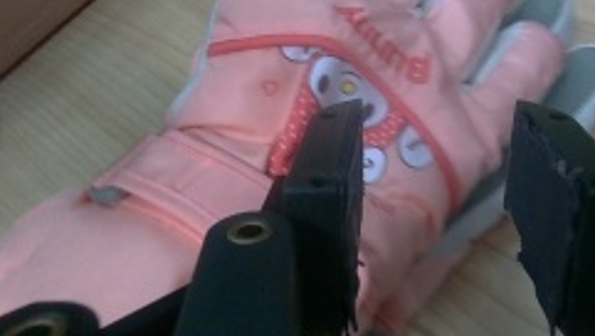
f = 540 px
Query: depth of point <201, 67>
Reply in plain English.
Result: Its depth is about 15.7 cm.
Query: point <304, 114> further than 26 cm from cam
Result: Nope.
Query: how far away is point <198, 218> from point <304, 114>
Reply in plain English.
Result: I get 3.9 cm.
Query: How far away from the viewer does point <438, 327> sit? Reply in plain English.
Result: About 18.5 cm.
